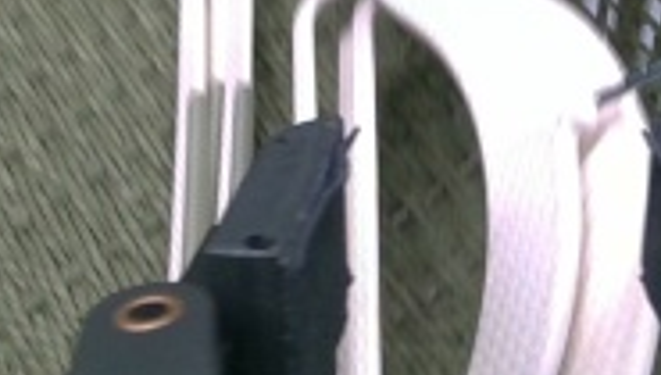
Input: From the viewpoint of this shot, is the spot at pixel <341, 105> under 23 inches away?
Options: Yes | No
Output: Yes
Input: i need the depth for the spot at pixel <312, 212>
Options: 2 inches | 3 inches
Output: 3 inches
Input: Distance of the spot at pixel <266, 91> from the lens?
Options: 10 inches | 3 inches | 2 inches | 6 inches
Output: 10 inches
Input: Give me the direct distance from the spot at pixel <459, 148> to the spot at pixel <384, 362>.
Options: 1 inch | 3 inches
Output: 3 inches
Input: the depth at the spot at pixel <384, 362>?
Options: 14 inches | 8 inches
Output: 8 inches
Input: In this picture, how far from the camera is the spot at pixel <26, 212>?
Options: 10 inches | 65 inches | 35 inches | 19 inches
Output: 10 inches
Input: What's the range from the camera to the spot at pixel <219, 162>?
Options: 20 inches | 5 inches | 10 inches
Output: 10 inches
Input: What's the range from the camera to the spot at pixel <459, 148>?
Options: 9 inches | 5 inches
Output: 9 inches
